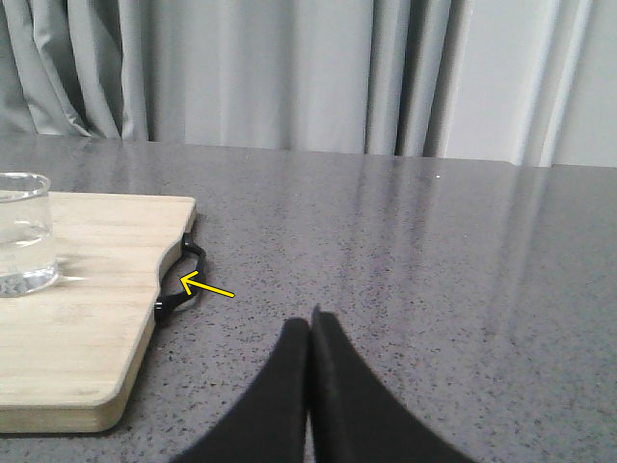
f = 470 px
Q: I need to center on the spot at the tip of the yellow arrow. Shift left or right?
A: left
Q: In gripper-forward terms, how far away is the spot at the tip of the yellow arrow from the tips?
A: 213 millimetres
